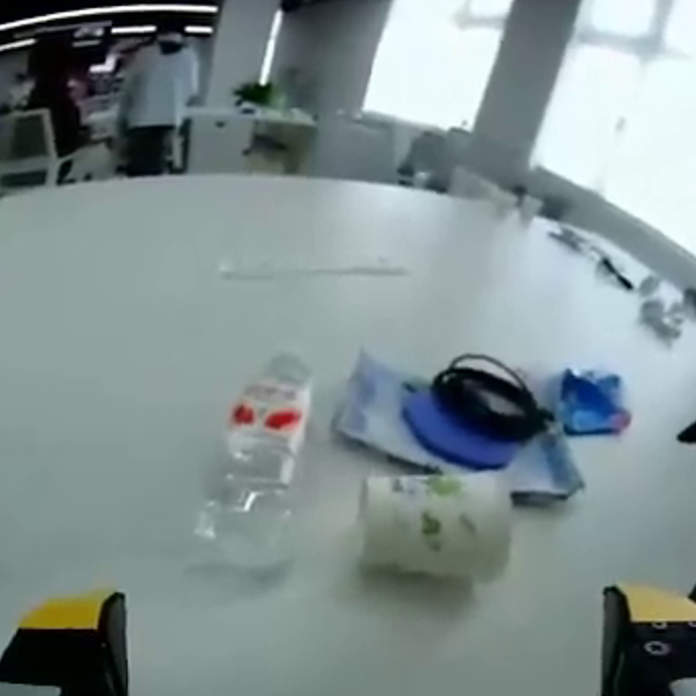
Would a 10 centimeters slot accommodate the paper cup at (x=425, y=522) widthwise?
yes
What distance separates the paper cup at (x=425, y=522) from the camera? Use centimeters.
The depth is 22.9 centimeters.
